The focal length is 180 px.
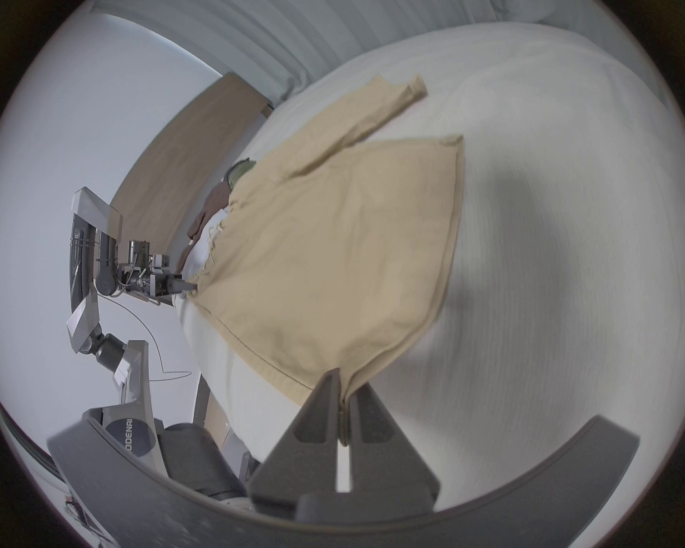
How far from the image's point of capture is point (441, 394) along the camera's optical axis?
8.3cm

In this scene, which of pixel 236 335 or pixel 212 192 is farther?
pixel 212 192

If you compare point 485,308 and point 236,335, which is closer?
point 485,308

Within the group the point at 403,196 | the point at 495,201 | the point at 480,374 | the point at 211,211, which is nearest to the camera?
the point at 480,374

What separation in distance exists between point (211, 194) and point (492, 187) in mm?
764

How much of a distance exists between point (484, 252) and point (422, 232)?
40mm

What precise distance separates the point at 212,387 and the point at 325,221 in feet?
0.96

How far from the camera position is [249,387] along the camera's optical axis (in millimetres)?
171

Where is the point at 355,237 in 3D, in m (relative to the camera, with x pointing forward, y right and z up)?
(0.143, 0.010, 0.029)

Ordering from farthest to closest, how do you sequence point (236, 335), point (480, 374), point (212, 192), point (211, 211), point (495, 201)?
point (212, 192) > point (211, 211) > point (236, 335) > point (495, 201) > point (480, 374)

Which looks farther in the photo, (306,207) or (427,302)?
(306,207)

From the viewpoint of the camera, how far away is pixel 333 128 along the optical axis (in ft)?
0.71

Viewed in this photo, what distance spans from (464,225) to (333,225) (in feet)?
0.35

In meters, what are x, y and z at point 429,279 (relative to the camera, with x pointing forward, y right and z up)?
(0.100, 0.050, -0.003)

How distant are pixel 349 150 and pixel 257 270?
0.18 metres

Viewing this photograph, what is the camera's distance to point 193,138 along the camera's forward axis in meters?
0.71

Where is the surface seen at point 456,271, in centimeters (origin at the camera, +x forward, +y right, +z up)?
(10.0, 6.9, 0.2)

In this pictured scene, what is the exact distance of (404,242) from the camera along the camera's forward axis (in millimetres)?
117

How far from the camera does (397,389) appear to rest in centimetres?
9.7

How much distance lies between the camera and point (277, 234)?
210 mm

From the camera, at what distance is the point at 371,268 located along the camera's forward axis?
0.411ft

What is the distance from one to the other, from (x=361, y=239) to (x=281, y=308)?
9.4 cm

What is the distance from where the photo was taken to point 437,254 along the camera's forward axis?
0.337 feet
